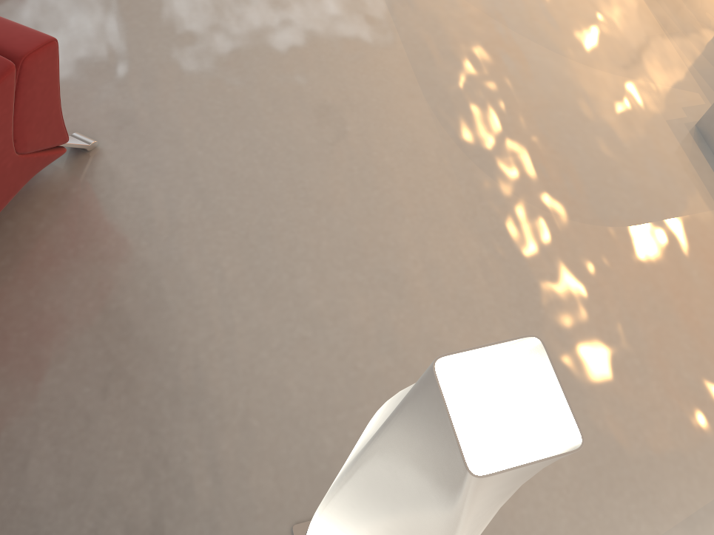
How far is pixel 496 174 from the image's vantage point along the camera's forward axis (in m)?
2.95

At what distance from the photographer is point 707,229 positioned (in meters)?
2.92

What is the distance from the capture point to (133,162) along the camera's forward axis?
2.78 metres

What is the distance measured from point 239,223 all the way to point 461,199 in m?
0.96

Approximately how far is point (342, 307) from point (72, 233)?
3.62 ft

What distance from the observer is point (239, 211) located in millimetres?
2718

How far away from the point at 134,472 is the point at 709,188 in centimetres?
274

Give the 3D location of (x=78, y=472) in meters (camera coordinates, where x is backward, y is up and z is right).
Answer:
(-2.18, -0.68, -0.93)

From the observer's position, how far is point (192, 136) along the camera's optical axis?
113 inches

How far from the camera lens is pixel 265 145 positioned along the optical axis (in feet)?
9.49

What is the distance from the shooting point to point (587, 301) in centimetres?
269

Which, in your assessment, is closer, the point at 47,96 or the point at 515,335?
the point at 47,96

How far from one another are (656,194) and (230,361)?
204cm

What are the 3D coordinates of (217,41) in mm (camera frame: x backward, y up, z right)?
(-3152, 1081, -665)

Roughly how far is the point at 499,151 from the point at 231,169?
1.21m

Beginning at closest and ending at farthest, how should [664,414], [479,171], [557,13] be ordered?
[664,414] < [479,171] < [557,13]

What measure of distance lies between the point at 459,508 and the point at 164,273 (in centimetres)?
213

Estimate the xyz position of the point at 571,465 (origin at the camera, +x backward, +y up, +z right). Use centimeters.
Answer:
(-236, -71, 77)

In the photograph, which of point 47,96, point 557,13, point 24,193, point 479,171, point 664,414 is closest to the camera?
point 47,96

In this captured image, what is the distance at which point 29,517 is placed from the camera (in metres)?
2.10

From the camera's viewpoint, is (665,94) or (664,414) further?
(665,94)

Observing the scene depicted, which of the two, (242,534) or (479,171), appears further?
(479,171)

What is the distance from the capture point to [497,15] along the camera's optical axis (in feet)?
11.3
